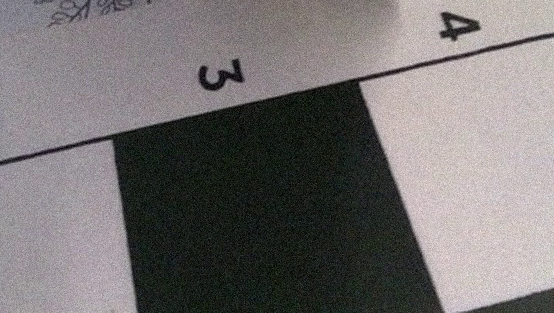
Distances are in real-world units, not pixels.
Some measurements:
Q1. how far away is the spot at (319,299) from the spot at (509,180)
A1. 30 millimeters

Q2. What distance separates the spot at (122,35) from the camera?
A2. 105 millimeters

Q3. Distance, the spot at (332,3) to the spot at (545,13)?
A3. 33 millimeters

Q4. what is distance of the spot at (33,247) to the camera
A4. 89 millimeters

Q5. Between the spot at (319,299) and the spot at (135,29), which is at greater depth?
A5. the spot at (135,29)

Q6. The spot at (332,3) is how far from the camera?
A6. 105 millimeters

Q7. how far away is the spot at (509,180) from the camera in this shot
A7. 88 millimeters

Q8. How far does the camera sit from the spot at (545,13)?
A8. 101 millimeters

